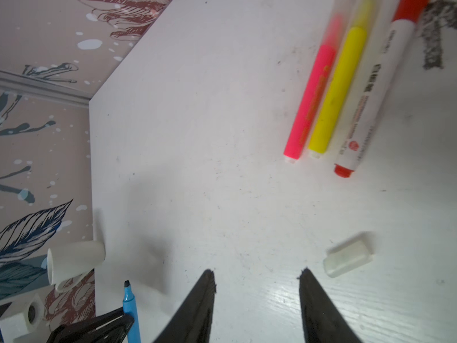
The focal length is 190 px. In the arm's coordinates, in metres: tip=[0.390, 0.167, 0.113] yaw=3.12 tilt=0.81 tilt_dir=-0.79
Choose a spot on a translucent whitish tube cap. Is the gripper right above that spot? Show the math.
Translucent whitish tube cap: pixel (348, 259)
Where the gripper would land: (323, 235)
Gap right in the picture ≈ 0.022 m
Gap up in the picture ≈ -0.013 m
Picture right, in the arm's axes = (cos(yaw), sin(yaw)) = (cos(3.12), sin(3.12)) = (-1.000, 0.022)
Picture up, in the arm's axes = (-sin(yaw), cos(yaw)) = (-0.022, -1.000)
Move = gap right × picture right + gap up × picture up = 0.022 × (-1.000, 0.022) + (-0.013) × (-0.022, -1.000) = (-0.022, 0.013) m
Goal = tip + move = (0.390, 0.167) + (-0.022, 0.013) = (0.368, 0.180) m
Distance to move = √((-0.022)² + 0.013²) = 0.026 m
Lined up (within 0.02 m)? 0.026 ≥ 0.02, so no
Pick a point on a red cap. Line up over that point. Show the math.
Red cap: pixel (340, 170)
Where the gripper would land: (323, 235)
Gap right in the picture ≈ 0.020 m
Gap up in the picture ≈ 0.054 m
Picture right, in the arm's axes = (cos(yaw), sin(yaw)) = (cos(3.12), sin(3.12)) = (-1.000, 0.022)
Picture up, in the arm's axes = (-sin(yaw), cos(yaw)) = (-0.022, -1.000)
Move = gap right × picture right + gap up × picture up = 0.020 × (-1.000, 0.022) + 0.054 × (-0.022, -1.000) = (-0.021, -0.054) m
Goal = tip + move = (0.390, 0.167) + (-0.021, -0.054) = (0.369, 0.113) m
Distance to move = √((-0.021)² + (-0.054)²) = 0.058 m
Already lined up (within 0.02 m)? 0.058 ≥ 0.02, so no
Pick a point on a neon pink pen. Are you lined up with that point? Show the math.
Neon pink pen: pixel (338, 22)
Where the gripper would land: (323, 235)
Gap right in the picture ≈ 0.019 m
Gap up in the picture ≈ 0.174 m
Picture right, in the arm's axes = (cos(yaw), sin(yaw)) = (cos(3.12), sin(3.12)) = (-1.000, 0.022)
Picture up, in the arm's axes = (-sin(yaw), cos(yaw)) = (-0.022, -1.000)
Move = gap right × picture right + gap up × picture up = 0.019 × (-1.000, 0.022) + 0.174 × (-0.022, -1.000) = (-0.023, -0.174) m
Goal = tip + move = (0.390, 0.167) + (-0.023, -0.174) = (0.367, -0.007) m
Distance to move = √((-0.023)² + (-0.174)²) = 0.176 m
Lined up (within 0.02 m)? 0.176 ≥ 0.02, so no
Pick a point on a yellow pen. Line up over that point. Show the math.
Yellow pen: pixel (357, 35)
Where the gripper would land: (323, 235)
Gap right in the picture ≈ 0.035 m
Gap up in the picture ≈ 0.152 m
Picture right, in the arm's axes = (cos(yaw), sin(yaw)) = (cos(3.12), sin(3.12)) = (-1.000, 0.022)
Picture up, in the arm's axes = (-sin(yaw), cos(yaw)) = (-0.022, -1.000)
Move = gap right × picture right + gap up × picture up = 0.035 × (-1.000, 0.022) + 0.152 × (-0.022, -1.000) = (-0.038, -0.151) m
Goal = tip + move = (0.390, 0.167) + (-0.038, -0.151) = (0.352, 0.016) m
Distance to move = √((-0.038)² + (-0.151)²) = 0.156 m
Already lined up (within 0.02 m)? 0.156 ≥ 0.02, so no
